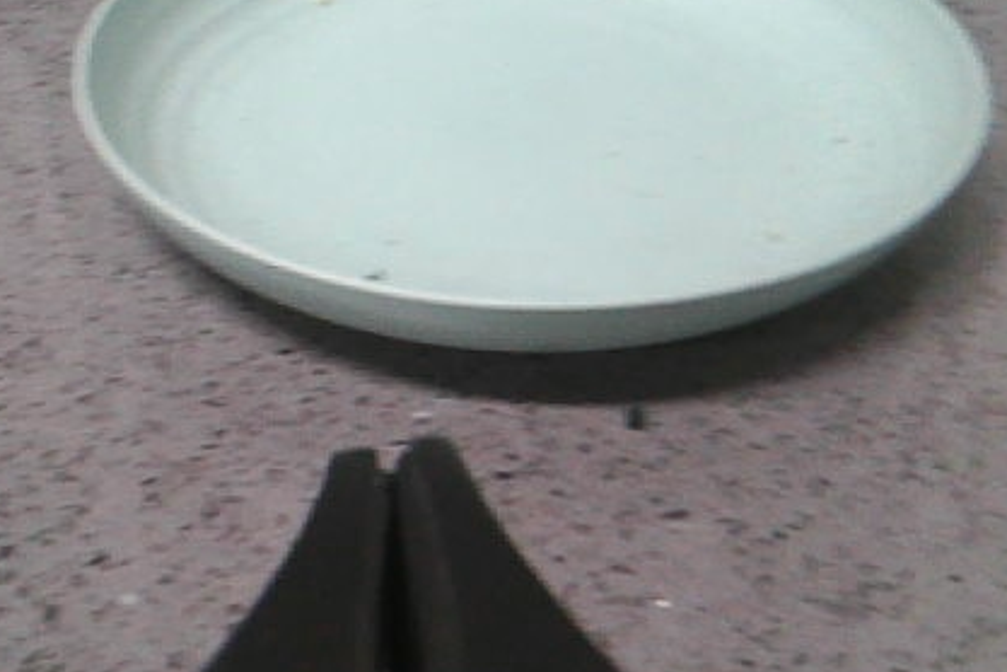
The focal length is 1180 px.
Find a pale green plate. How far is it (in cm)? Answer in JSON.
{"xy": [530, 93], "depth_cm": 29.7}
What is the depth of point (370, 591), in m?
0.085
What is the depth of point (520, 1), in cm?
33.7
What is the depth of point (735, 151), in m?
0.274
